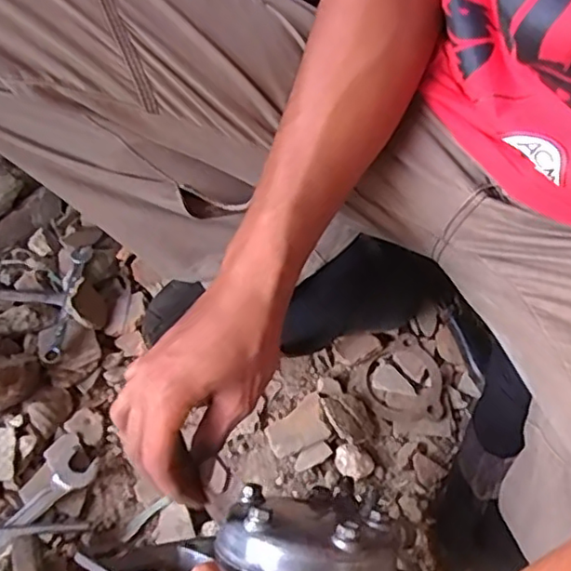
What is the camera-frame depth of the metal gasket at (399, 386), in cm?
59.0
